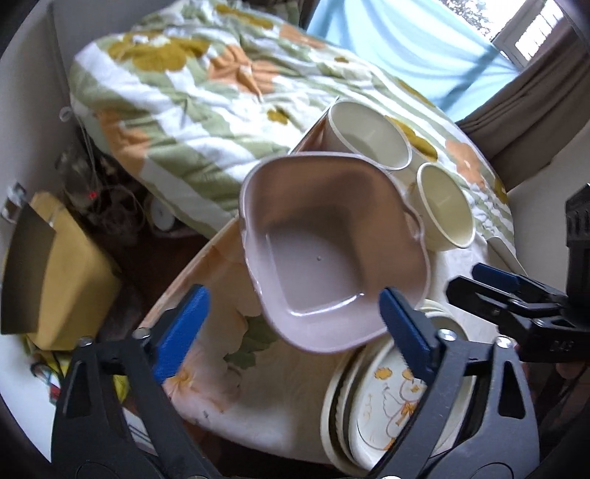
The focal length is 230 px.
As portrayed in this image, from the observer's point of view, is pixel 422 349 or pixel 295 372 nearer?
pixel 422 349

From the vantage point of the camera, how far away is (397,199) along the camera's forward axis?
19.4cm

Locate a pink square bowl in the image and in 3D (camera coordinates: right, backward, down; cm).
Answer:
[324, 236], at (2.9, -21.8, 0.9)

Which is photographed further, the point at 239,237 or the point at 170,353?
the point at 239,237

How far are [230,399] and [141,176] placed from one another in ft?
1.60

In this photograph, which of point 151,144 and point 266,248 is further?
point 151,144

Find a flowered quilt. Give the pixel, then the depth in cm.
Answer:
(207, 85), 51.1 cm

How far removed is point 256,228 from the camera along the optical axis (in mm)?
179

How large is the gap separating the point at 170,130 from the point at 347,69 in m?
0.68

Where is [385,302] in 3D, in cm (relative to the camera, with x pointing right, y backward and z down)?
(4.3, -9.7, 3.5)

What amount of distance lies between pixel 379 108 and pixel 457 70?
0.85 metres

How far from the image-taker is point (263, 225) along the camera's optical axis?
0.640 feet

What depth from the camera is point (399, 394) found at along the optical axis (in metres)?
0.16

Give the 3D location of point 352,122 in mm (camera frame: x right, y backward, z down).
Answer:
(73, -260, -133)

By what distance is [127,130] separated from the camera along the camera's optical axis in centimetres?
38.7

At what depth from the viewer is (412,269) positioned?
182mm

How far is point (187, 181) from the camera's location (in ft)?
1.44

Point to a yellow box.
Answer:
(63, 280)

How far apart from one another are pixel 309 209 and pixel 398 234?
0.290 feet

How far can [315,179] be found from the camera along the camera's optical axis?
0.635ft
